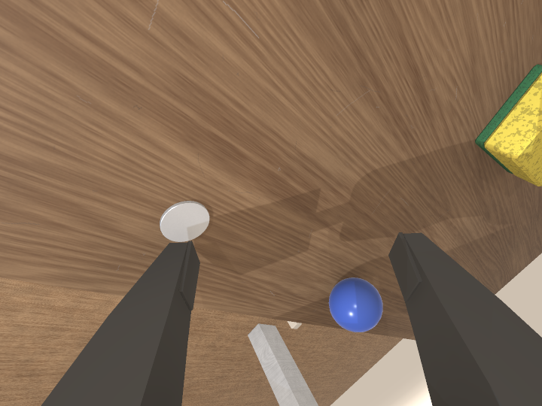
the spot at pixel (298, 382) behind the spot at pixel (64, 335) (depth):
489 millimeters
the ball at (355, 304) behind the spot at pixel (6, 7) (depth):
136 millimeters
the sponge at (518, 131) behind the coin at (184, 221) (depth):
58 millimeters
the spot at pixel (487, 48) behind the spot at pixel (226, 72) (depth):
56 millimeters
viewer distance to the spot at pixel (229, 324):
1890 millimeters
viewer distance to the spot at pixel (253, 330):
2049 millimeters
